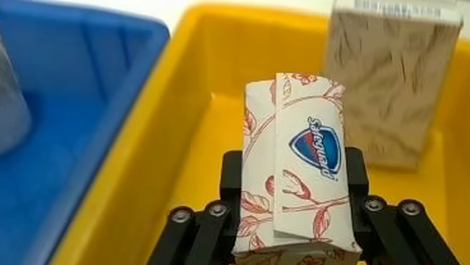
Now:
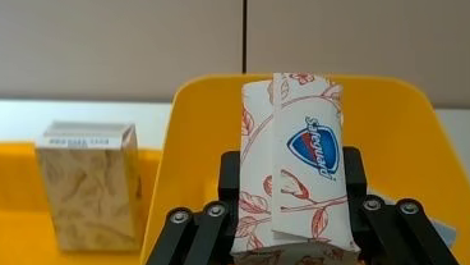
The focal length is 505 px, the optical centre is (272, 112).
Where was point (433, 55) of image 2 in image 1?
out of view
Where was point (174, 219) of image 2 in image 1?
on the gripper
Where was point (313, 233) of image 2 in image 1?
moved
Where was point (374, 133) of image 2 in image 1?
out of view
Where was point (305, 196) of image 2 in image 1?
moved
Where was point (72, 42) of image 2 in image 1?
out of view
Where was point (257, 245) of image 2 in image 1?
moved
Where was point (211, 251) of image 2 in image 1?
on the gripper
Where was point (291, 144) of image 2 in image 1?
moved
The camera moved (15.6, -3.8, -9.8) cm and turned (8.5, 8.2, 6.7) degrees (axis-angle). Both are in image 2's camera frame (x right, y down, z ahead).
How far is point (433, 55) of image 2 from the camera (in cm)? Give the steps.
Match in image 1: out of view, so can't triangulate
Depth by eye ~ 56.5 cm
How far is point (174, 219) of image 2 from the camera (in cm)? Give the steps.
Match in image 1: it moves with the camera, so can't triangulate
Depth by eye ~ 15.4 cm
